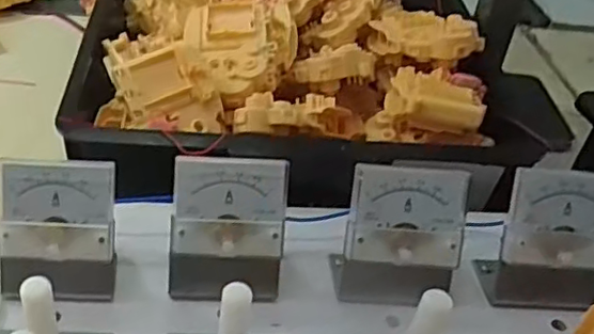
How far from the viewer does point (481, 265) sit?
438mm

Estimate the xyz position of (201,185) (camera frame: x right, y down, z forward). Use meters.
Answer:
(-0.055, 0.010, 0.367)

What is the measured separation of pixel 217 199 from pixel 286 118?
0.143 m

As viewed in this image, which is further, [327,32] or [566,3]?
[566,3]

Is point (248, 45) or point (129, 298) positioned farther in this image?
point (248, 45)

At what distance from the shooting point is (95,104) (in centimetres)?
50.4

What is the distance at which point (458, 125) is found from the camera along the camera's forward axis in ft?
1.670

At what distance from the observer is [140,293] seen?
0.381 m

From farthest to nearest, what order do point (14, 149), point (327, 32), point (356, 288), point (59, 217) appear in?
point (327, 32), point (14, 149), point (356, 288), point (59, 217)

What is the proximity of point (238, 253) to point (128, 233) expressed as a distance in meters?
0.088

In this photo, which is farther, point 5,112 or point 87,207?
point 5,112

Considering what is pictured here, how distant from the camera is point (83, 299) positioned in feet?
1.212

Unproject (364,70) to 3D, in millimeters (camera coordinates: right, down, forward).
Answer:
(53, -78, 557)

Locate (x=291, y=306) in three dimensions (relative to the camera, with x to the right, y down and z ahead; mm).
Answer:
(-4, 83, 390)

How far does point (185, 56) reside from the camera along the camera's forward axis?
49.5 cm

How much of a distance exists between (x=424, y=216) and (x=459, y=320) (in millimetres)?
68

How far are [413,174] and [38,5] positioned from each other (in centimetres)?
58.9

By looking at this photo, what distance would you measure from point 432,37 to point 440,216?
22.6 cm

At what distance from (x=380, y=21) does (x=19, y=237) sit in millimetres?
394

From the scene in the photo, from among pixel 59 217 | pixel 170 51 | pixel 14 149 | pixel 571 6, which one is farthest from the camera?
pixel 571 6

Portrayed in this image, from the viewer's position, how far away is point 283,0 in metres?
0.603

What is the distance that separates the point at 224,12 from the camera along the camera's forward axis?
1.826 feet

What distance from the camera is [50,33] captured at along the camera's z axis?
2.417ft
